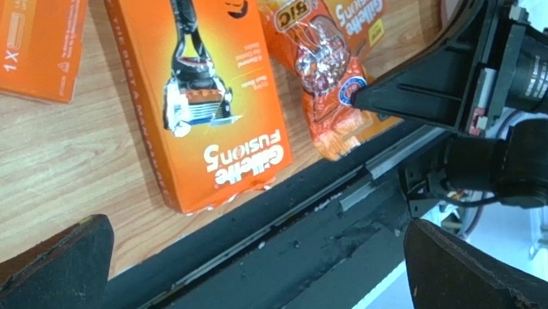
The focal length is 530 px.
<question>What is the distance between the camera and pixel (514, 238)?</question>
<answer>81.6 centimetres</answer>
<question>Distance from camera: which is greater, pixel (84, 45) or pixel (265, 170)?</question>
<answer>Pixel (265, 170)</answer>
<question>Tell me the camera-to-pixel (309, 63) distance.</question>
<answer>39.9 centimetres</answer>
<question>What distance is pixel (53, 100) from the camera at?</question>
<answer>27.7 centimetres</answer>
